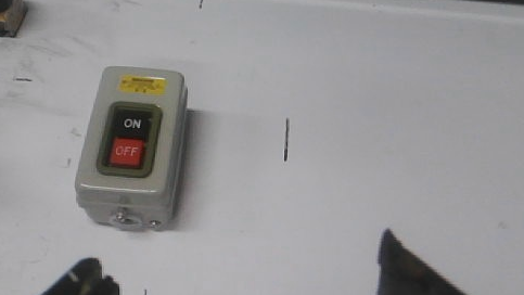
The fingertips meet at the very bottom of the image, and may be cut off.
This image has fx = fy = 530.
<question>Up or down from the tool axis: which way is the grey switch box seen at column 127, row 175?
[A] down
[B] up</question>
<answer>[A] down</answer>
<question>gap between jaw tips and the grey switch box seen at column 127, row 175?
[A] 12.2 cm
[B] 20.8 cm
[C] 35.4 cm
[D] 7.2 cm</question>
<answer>[B] 20.8 cm</answer>
